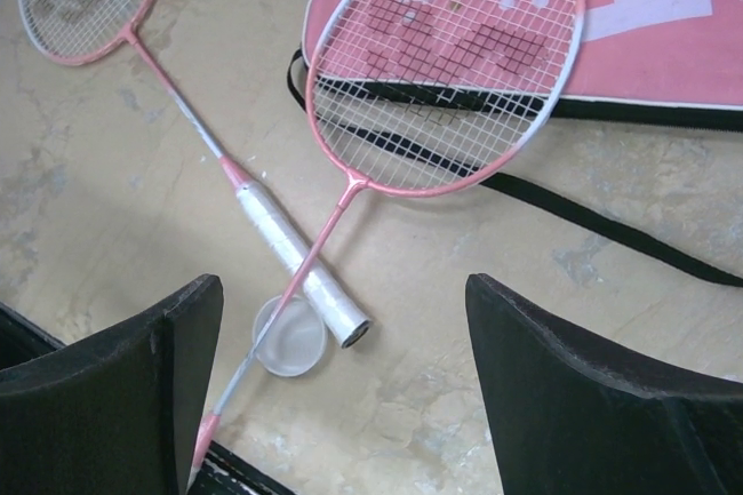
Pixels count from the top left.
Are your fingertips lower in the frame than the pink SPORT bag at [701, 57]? Yes.
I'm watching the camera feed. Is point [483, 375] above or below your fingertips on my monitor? Below.
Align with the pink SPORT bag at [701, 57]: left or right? Right.
